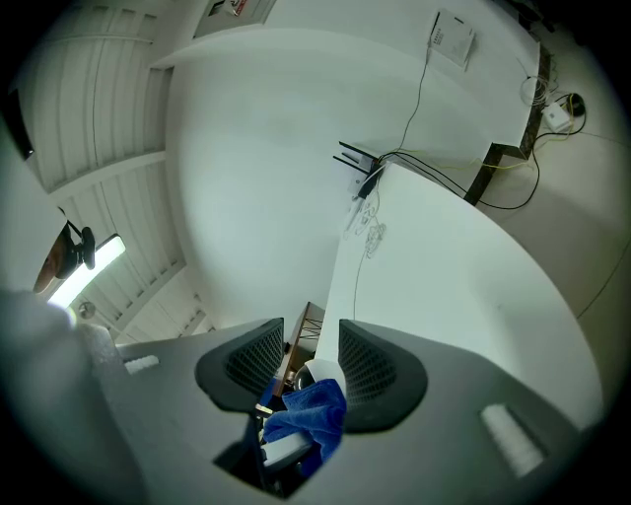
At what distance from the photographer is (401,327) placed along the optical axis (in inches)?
6.93

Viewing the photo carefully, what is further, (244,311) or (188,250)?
(244,311)

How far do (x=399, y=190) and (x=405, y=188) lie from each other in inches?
1.21

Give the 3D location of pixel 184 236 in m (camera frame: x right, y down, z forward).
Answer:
(-1.578, -0.147, 1.480)

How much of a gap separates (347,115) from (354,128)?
78 millimetres

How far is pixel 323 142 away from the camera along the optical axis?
736mm

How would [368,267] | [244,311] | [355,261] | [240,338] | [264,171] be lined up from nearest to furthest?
1. [240,338]
2. [368,267]
3. [355,261]
4. [264,171]
5. [244,311]

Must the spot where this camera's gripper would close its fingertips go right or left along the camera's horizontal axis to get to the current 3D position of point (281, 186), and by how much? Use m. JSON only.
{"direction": "left", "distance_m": 0.213}

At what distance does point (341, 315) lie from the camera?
1.377 ft

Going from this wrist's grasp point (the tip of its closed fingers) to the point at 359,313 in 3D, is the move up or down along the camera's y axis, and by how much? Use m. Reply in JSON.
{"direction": "down", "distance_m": 0.098}

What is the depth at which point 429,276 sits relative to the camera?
0.165 metres

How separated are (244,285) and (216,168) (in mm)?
1291

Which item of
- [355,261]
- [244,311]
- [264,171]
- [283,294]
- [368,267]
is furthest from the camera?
[244,311]

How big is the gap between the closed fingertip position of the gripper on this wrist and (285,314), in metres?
1.885

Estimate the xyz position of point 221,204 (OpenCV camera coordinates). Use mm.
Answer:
(-791, -371, 1123)

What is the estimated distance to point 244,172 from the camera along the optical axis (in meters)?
0.932

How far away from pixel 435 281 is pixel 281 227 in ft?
3.503

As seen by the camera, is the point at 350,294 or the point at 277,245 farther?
the point at 277,245

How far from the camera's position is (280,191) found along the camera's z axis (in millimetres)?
966

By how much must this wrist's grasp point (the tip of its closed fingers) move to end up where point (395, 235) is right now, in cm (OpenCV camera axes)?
(18.2, -8.1, 19.0)

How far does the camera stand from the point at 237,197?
1.058 m

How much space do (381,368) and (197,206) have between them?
1.681 m

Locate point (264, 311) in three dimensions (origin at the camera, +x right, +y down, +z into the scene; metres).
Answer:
(-0.673, 0.852, 1.877)

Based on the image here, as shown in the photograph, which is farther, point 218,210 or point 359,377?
point 218,210

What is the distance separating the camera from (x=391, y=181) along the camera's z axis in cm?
41.9

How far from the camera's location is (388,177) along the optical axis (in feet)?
1.517

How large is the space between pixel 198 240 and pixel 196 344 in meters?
1.882
